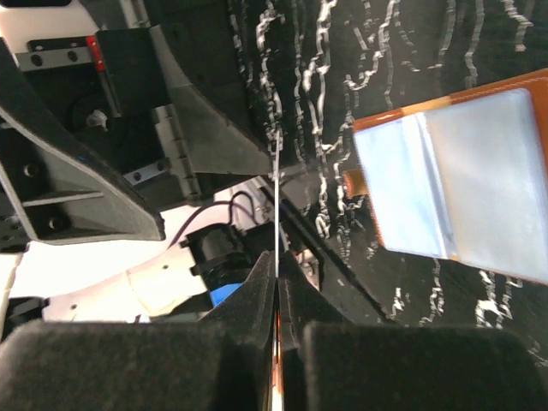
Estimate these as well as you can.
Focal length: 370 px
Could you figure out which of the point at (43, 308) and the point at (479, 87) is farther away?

The point at (43, 308), I'd say.

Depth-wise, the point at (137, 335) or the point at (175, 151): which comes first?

Should be the point at (137, 335).

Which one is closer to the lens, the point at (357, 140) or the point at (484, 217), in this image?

The point at (484, 217) is in front.

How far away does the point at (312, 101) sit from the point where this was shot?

Approximately 35.4 cm.

